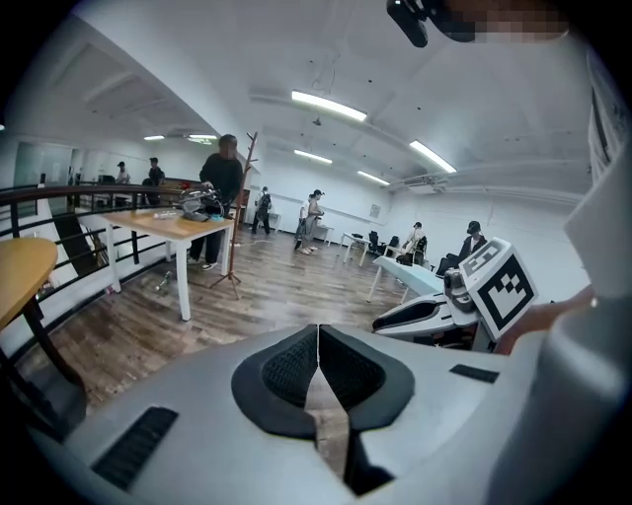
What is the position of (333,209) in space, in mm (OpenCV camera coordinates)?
(651, -1653, 5788)

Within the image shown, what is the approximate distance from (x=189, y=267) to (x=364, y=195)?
6062 millimetres

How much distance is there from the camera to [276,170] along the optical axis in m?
5.323

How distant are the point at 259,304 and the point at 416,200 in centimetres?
588.1

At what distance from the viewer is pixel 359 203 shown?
19.076ft

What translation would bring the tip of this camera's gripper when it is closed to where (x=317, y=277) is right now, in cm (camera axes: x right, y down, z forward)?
(0.4, 42.6, 256.5)

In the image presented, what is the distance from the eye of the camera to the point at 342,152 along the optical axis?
447.5cm

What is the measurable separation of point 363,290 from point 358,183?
183.76 inches

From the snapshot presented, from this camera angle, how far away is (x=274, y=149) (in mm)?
5114

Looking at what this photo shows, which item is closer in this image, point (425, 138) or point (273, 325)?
point (273, 325)

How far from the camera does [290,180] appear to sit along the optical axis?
5.452 m

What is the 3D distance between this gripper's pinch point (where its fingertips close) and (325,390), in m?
1.149

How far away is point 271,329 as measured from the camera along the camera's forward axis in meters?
1.229

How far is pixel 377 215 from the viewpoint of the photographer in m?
5.960

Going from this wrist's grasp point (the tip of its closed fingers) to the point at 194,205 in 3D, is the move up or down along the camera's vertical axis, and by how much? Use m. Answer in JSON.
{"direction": "up", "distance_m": 0.532}

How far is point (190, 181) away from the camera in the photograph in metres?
4.649

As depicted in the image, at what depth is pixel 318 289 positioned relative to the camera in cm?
225.3

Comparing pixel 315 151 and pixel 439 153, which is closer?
pixel 439 153

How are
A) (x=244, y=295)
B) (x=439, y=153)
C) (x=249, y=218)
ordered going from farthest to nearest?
(x=249, y=218), (x=439, y=153), (x=244, y=295)

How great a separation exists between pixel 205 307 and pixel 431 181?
555.0cm

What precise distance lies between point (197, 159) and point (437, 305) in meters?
7.499

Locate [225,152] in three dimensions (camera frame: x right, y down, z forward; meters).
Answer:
(-1.061, -1.155, 1.401)

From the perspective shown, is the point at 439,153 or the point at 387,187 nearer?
the point at 439,153

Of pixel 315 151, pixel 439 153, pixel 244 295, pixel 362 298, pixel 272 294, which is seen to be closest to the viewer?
pixel 244 295

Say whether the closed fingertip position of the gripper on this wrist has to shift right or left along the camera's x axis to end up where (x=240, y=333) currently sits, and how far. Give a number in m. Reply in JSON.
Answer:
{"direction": "left", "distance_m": 0.642}

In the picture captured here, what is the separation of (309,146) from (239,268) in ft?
15.316

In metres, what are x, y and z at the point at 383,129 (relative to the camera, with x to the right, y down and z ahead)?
(1.619, -2.957, 2.867)
